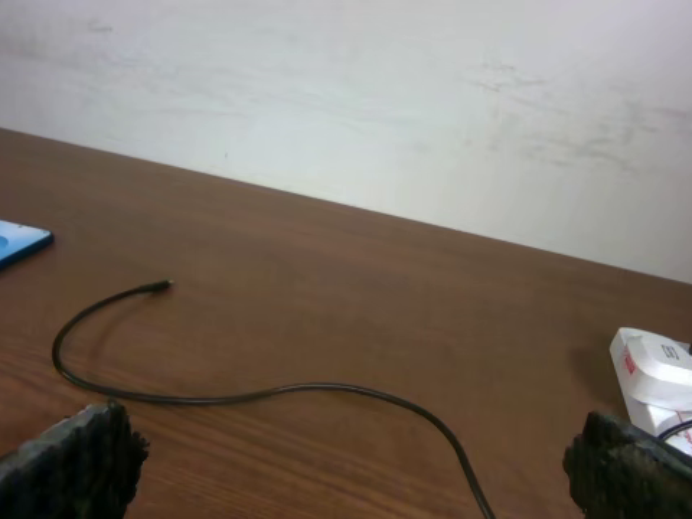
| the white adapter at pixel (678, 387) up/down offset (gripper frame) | 14 cm down |
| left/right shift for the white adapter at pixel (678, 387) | 22 cm right |
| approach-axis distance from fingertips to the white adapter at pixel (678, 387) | 19 cm |
